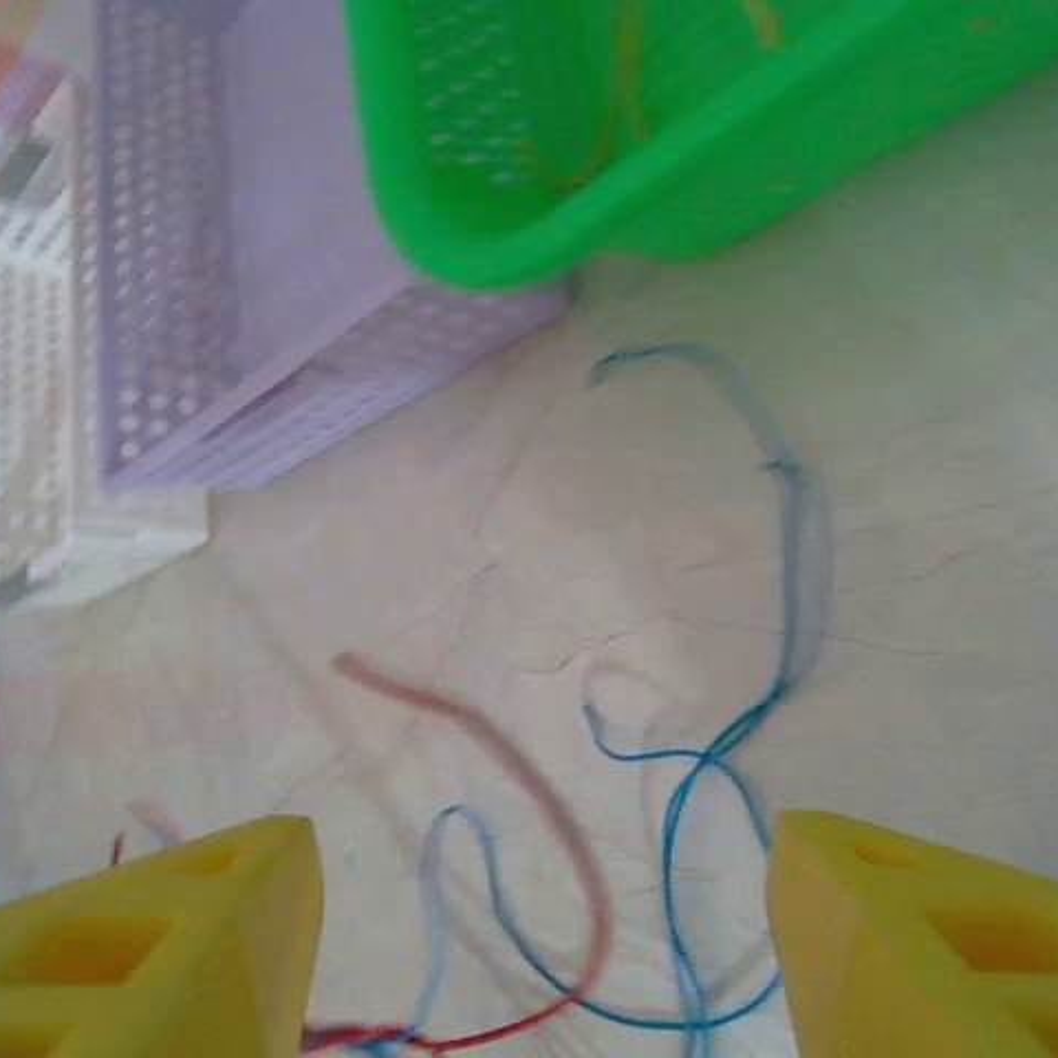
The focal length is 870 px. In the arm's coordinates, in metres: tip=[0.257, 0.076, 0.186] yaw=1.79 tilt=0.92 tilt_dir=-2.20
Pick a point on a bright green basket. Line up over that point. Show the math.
Bright green basket: at (486, 109)
Spot straight below the gripper: (984, 754)
Error right in the image ≈ -0.115 m
Error up in the image ≈ 0.208 m
Image right, in the arm's axes = (cos(yaw), sin(yaw)) = (cos(1.79), sin(1.79)) = (-0.217, 0.976)
Image up, in the arm's axes = (-sin(yaw), cos(yaw)) = (-0.976, -0.217)
Move = error right * image right + error up * image up = -0.115 * (-0.217, 0.976) + 0.208 * (-0.976, -0.217) = (-0.178, -0.157) m
New position = tip + move = (0.257, 0.076) + (-0.178, -0.157) = (0.079, -0.081) m
Length of the move = sqrt((-0.178)^2 + (-0.157)^2) = 0.237 m
Lined up before the move (within 0.02 m)? 0.237 >= 0.02, so no
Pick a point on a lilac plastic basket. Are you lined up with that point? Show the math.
Lilac plastic basket: at (265, 325)
Spot straight below the gripper: (984, 754)
Error right in the image ≈ -0.346 m
Error up in the image ≈ 0.221 m
Image right, in the arm's axes = (cos(yaw), sin(yaw)) = (cos(1.79), sin(1.79)) = (-0.217, 0.976)
Image up, in the arm's axes = (-sin(yaw), cos(yaw)) = (-0.976, -0.217)
Move = error right * image right + error up * image up = -0.346 * (-0.217, 0.976) + 0.221 * (-0.976, -0.217) = (-0.141, -0.386) m
New position = tip + move = (0.257, 0.076) + (-0.141, -0.386) = (0.116, -0.310) m
Length of the move = sqrt((-0.141)^2 + (-0.386)^2) = 0.411 m
Lined up (within 0.02 m)? 0.411 >= 0.02, so no
